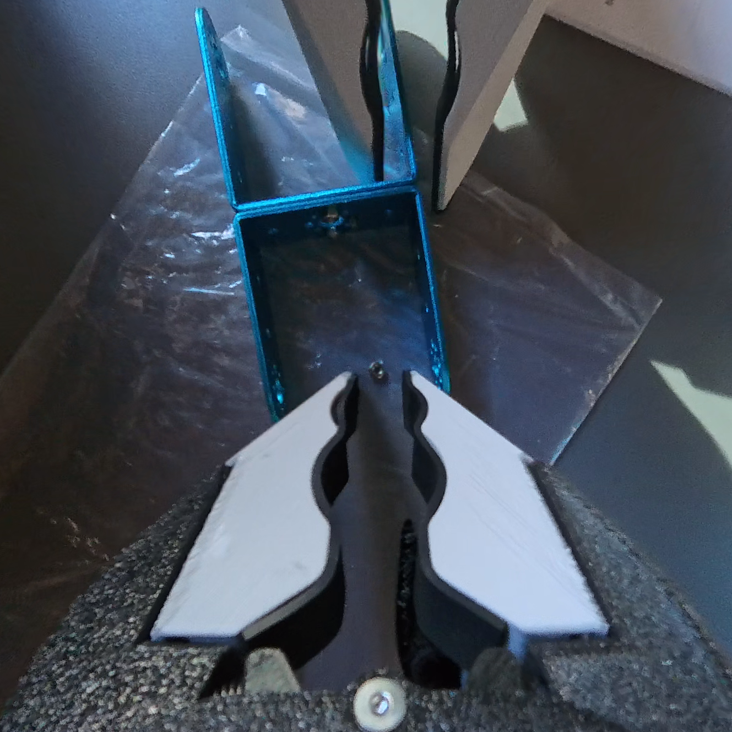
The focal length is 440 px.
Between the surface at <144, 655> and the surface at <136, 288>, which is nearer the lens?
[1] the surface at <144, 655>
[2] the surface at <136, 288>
1

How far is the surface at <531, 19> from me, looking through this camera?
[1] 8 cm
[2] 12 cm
2

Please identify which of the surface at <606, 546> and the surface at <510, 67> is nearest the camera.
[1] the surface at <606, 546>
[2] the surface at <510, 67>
1

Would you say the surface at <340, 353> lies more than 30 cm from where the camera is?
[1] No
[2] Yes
1

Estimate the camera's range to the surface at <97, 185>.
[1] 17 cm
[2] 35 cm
1

